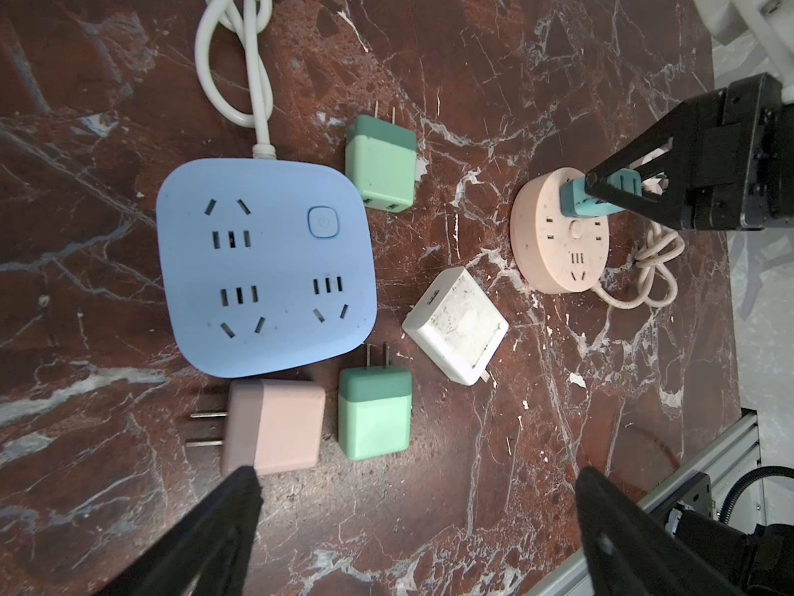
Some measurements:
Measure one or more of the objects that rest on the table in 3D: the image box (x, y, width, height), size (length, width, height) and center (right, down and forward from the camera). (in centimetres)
- white charger: [402, 267, 107, 118], [6.1, 5.5, 3.2], [3.7, 1.9, 23.5] cm

